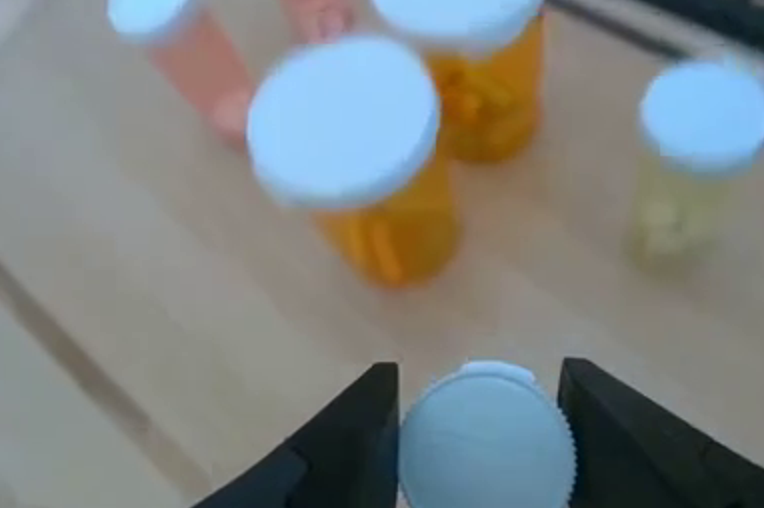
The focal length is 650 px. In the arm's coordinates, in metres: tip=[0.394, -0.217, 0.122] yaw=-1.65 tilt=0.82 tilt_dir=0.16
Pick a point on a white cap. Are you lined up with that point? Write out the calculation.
White cap: at (487, 437)
Going straight down, the gripper lands at: (475, 389)
Offset right in the image ~ 0.004 m
Offset up in the image ~ -0.012 m
Image right, in the arm's axes = (cos(yaw), sin(yaw)) = (cos(-1.65), sin(-1.65)) = (-0.079, -0.997)
Image up, in the arm's axes = (-sin(yaw), cos(yaw)) = (0.997, -0.079)
Move = offset right * image right + offset up * image up = 0.004 * (-0.079, -0.997) + (-0.012) * (0.997, -0.079) = (-0.012, -0.003) m
New position = tip + move = (0.394, -0.217) + (-0.012, -0.003) = (0.382, -0.220) m
Distance to move = sqrt((-0.012)**2 + (-0.003)**2) = 0.012 m
Lined up (within 0.02 m)? 0.012 < 0.02, so yes
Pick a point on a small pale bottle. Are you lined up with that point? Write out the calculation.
Small pale bottle: at (709, 103)
Going straight down, the gripper lands at: (475, 389)
Offset right in the image ~ 0.049 m
Offset up in the image ~ 0.062 m
Image right, in the arm's axes = (cos(yaw), sin(yaw)) = (cos(-1.65), sin(-1.65)) = (-0.079, -0.997)
Image up, in the arm's axes = (-sin(yaw), cos(yaw)) = (0.997, -0.079)
Move = offset right * image right + offset up * image up = 0.049 * (-0.079, -0.997) + 0.062 * (0.997, -0.079) = (0.058, -0.054) m
New position = tip + move = (0.394, -0.217) + (0.058, -0.054) = (0.452, -0.271) m
Distance to move = sqrt(0.058**2 + (-0.054)**2) = 0.079 m
Lined up (within 0.02 m)? 0.079 >= 0.02, so no
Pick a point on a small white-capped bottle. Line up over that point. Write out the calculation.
Small white-capped bottle: at (161, 17)
Going straight down, the gripper lands at: (475, 389)
Offset right in the image ~ -0.085 m
Offset up in the image ~ 0.112 m
Image right, in the arm's axes = (cos(yaw), sin(yaw)) = (cos(-1.65), sin(-1.65)) = (-0.079, -0.997)
Image up, in the arm's axes = (-sin(yaw), cos(yaw)) = (0.997, -0.079)
Move = offset right * image right + offset up * image up = -0.085 * (-0.079, -0.997) + 0.112 * (0.997, -0.079) = (0.118, 0.076) m
New position = tip + move = (0.394, -0.217) + (0.118, 0.076) = (0.512, -0.141) m
Distance to move = sqrt(0.118**2 + 0.076**2) = 0.140 m
Lined up already (within 0.02 m)? 0.140 >= 0.02, so no
